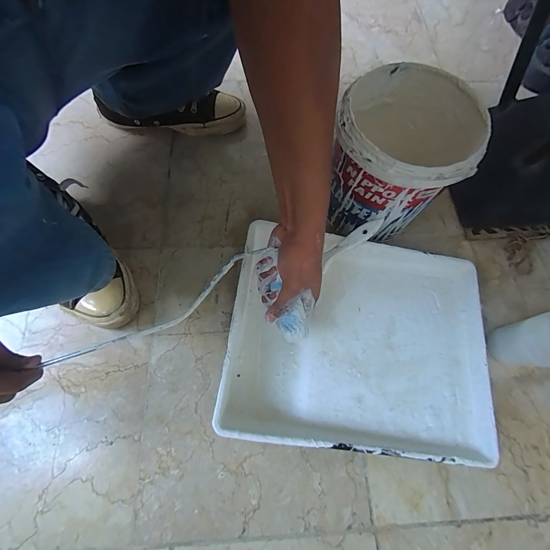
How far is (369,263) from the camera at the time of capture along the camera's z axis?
0.439 m

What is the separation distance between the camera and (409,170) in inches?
12.79

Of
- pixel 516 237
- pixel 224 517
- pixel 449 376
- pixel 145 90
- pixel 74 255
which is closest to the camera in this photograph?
pixel 74 255

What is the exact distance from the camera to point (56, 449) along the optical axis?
372mm

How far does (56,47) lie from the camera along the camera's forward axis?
29.1cm

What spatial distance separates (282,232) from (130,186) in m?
0.351

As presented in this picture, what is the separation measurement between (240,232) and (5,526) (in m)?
0.487

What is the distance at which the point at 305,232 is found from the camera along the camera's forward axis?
12.50 inches

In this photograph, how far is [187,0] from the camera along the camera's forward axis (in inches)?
11.58

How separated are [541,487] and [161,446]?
508 millimetres

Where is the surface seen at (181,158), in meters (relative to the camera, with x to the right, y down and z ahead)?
(-0.180, -0.225, 0.541)

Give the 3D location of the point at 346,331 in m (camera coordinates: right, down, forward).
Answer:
(0.106, 0.085, 0.419)

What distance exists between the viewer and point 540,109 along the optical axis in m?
0.454

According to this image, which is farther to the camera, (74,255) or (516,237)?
(516,237)

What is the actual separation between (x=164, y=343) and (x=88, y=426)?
14.1 centimetres

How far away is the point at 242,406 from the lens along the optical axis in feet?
1.275

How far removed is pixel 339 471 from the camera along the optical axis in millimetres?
375

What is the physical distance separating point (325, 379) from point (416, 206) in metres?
0.273

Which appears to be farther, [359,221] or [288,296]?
[359,221]

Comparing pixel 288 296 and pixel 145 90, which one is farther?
pixel 145 90

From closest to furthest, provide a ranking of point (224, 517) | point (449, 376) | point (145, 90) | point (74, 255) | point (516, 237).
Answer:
point (74, 255) < point (224, 517) < point (449, 376) < point (145, 90) < point (516, 237)

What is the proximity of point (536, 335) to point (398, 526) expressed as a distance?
0.970 ft

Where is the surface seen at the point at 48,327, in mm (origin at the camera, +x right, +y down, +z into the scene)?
(-345, 80, 429)
